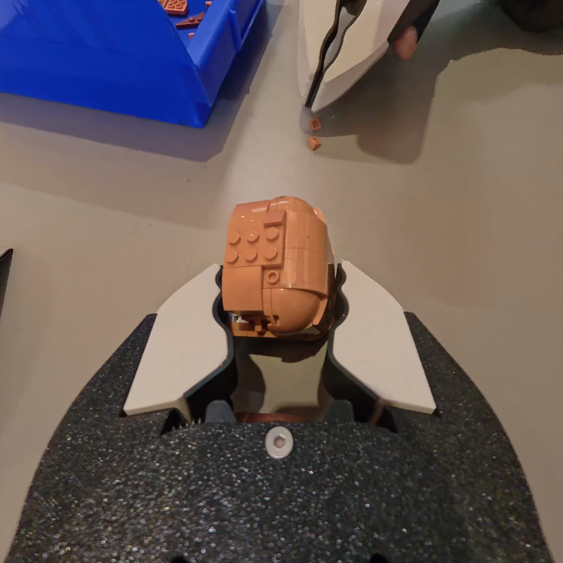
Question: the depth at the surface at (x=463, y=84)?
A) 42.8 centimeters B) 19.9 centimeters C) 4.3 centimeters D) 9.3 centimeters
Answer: B) 19.9 centimeters

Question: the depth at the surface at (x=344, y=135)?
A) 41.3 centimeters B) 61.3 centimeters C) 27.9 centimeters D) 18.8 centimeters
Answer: D) 18.8 centimeters

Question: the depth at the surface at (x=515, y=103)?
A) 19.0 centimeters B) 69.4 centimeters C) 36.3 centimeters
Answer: A) 19.0 centimeters

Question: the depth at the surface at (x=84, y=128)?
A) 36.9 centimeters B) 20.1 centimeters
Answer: B) 20.1 centimeters

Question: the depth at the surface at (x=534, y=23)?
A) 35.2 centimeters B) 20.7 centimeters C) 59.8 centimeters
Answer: B) 20.7 centimeters

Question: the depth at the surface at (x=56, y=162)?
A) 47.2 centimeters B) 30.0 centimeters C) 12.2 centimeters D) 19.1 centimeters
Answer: D) 19.1 centimeters

